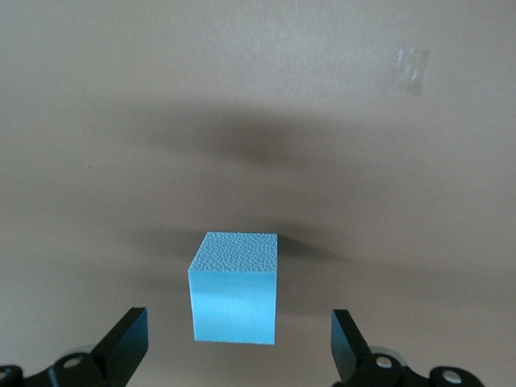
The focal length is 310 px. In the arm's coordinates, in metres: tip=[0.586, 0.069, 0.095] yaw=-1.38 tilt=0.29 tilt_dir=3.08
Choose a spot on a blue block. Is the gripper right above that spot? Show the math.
Blue block: at (235, 285)
Spot straight below the gripper: (256, 226)
Error right in the picture ≈ -0.010 m
Error up in the picture ≈ -0.014 m
Picture right, in the arm's axes = (cos(yaw), sin(yaw)) = (cos(-1.38), sin(-1.38)) = (0.190, -0.982)
Picture up, in the arm's axes = (-sin(yaw), cos(yaw)) = (0.982, 0.190)
Move = error right × picture right + error up × picture up = -0.010 × (0.190, -0.982) + (-0.014) × (0.982, 0.190) = (-0.016, 0.007) m
Goal = tip + move = (0.586, 0.069) + (-0.016, 0.007) = (0.570, 0.076) m
Length of the move = √((-0.016)² + 0.007²) = 0.017 m
Lined up (within 0.02 m)? 0.017 < 0.02, so yes
